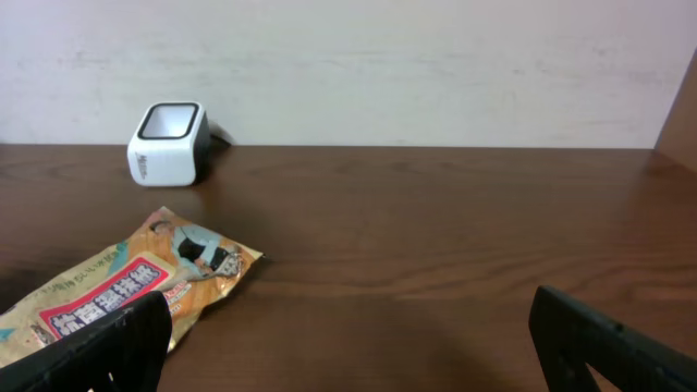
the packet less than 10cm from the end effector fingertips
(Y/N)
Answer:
N.
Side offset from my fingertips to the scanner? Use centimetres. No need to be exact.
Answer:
23 left
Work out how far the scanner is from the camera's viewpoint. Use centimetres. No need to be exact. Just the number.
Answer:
46
